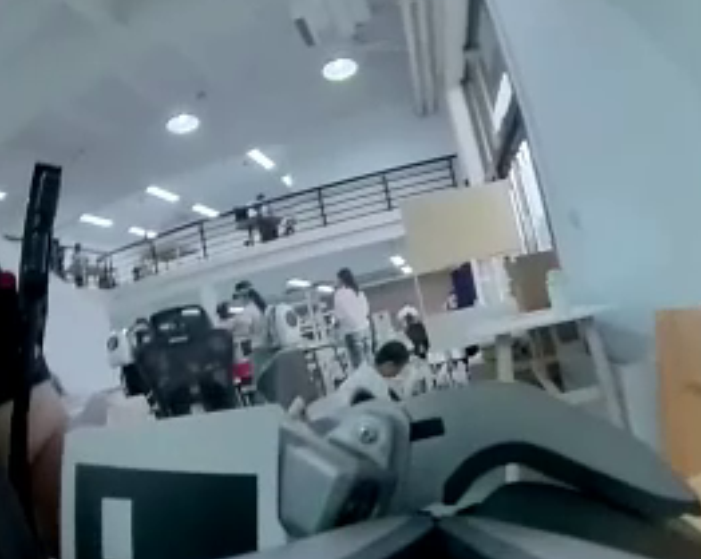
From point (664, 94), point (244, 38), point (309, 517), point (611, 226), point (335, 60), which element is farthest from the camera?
point (335, 60)

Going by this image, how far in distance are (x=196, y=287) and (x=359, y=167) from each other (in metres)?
2.730

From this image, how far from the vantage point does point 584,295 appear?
1.932m

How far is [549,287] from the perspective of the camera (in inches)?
58.15

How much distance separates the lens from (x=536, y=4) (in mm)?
1739

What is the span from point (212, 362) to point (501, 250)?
7.474ft

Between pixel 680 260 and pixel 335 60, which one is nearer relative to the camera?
pixel 680 260

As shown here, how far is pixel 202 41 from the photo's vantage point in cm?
401.5

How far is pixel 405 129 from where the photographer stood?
5.446 meters

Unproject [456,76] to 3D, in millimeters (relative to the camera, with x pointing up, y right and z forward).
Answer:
(2781, 1333, 5035)

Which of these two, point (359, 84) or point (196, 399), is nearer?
point (196, 399)

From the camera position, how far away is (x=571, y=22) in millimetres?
1441

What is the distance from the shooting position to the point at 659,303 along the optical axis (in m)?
1.189

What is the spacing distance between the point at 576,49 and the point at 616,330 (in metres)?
1.298

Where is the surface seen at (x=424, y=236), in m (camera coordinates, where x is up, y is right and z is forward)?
(0.359, 0.596, 3.257)

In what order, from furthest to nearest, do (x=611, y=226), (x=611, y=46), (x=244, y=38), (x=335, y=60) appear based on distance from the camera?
(x=335, y=60)
(x=244, y=38)
(x=611, y=226)
(x=611, y=46)

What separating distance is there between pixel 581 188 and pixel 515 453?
2.037 m

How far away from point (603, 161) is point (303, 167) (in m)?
4.706

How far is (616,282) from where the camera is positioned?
5.021 ft

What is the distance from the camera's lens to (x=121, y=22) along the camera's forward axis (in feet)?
5.433

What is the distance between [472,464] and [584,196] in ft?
6.610

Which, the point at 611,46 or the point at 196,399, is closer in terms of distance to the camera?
the point at 611,46

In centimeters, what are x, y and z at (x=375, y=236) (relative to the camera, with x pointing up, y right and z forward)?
(55.6, 31.9, 519.1)
